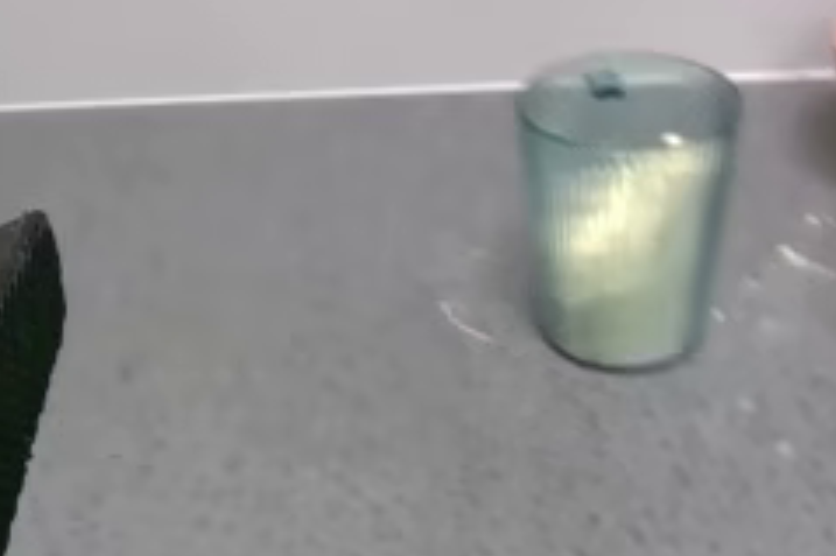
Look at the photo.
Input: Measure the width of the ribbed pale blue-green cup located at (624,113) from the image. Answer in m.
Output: 0.07 m.
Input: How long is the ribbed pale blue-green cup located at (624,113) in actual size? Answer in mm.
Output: 132 mm.
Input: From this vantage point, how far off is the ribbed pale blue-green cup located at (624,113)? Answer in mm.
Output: 478 mm.
